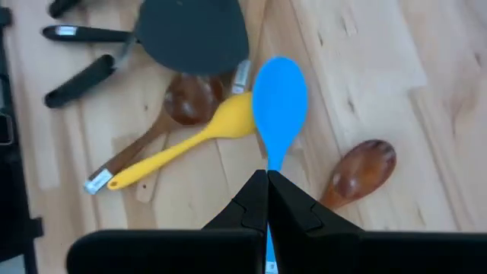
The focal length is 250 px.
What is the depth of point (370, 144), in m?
0.230
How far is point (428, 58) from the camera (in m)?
0.239
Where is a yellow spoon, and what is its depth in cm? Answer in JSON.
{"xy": [232, 125], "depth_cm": 26.6}
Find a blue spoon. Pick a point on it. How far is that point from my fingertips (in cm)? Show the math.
Where the fingertips would meet: pixel (268, 180), depth ≈ 10.9 cm
Blue spoon: pixel (279, 93), depth ≈ 24.6 cm
Ahead = object depth - fingertip depth = 24.6 - 10.9 = 13.7 cm
Right of the fingertips ≈ 2.5 cm
Down from the fingertips ≈ -6.2 cm
Total distance = √(ahead² + right² + down²) = √(13.7² + 2.5² + (-6.2)²) = 15.2 cm
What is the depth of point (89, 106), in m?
0.318
